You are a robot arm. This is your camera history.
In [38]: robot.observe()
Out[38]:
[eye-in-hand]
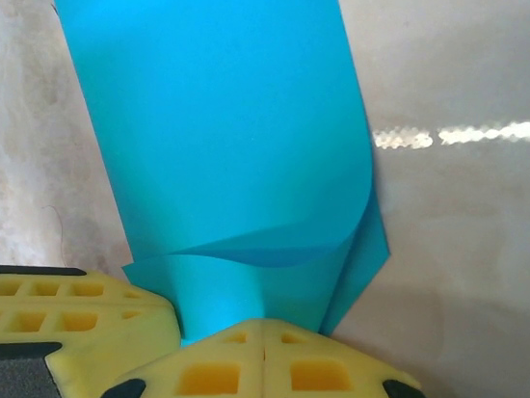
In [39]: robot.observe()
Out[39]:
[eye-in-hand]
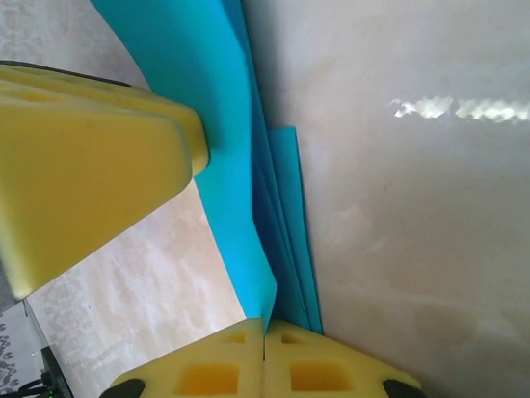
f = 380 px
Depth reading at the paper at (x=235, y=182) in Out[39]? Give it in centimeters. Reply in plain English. The depth is 8.7 centimeters.
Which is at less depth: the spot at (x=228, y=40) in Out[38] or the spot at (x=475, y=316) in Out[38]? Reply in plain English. Looks like the spot at (x=475, y=316) in Out[38].
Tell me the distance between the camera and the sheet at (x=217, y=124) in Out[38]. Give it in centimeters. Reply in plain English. The sheet at (x=217, y=124) in Out[38] sits about 9.1 centimeters away.
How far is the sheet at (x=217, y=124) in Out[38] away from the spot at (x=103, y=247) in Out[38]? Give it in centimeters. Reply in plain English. I'd say 8.8 centimeters.
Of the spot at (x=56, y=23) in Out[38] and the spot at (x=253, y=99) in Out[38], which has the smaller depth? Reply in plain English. The spot at (x=253, y=99) in Out[38], I think.
